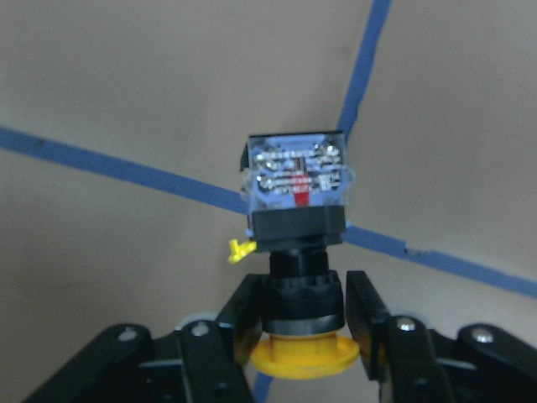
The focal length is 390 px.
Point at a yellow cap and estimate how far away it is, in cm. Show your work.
Location: (305, 355)
Opposite edges: (303, 337), (307, 378)
Size in pixels = √((307 - 303)² + (378 - 337)²) = 41 px
True size ≈ 1.3 cm
Depth = focal length · true size / size in pixels = 390 · 1.3 / 41 = 12.4 cm
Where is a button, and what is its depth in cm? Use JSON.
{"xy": [295, 220], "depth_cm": 12.9}
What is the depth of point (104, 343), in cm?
10.1
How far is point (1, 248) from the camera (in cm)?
18.1
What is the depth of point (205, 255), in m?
0.198
